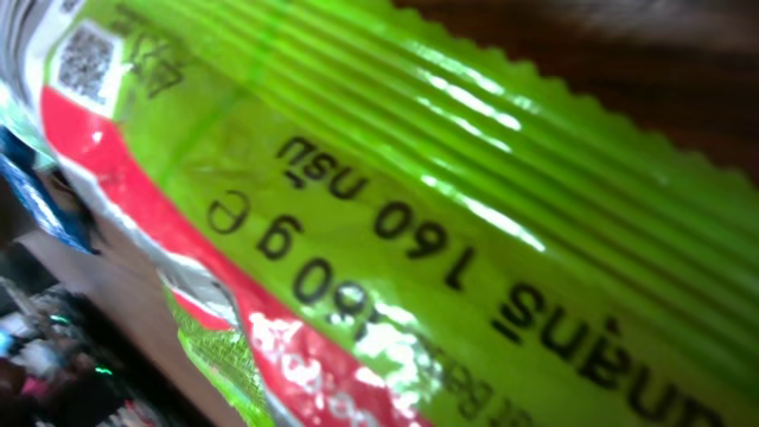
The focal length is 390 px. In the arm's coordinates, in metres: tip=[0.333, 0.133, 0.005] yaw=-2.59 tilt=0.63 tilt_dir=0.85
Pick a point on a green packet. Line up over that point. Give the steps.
Green packet: at (594, 279)
Spot straight below the gripper: (395, 328)
Offset right in the picture ≈ 0.037 m
Offset up in the picture ≈ 0.042 m
Picture right, in the arm's axes = (cos(yaw), sin(yaw)) = (cos(-2.59), sin(-2.59)) = (-0.852, -0.524)
Picture up, in the arm's axes = (-sin(yaw), cos(yaw)) = (0.524, -0.852)
Move = offset right × picture right + offset up × picture up = 0.037 × (-0.852, -0.524) + 0.042 × (0.524, -0.852) = (-0.010, -0.055) m
Target = tip + move = (0.333, 0.133) + (-0.010, -0.055) = (0.323, 0.078) m
Distance to move = √((-0.010)² + (-0.055)²) = 0.056 m
Already lined up (within 0.02 m)? 0.056 ≥ 0.02, so no
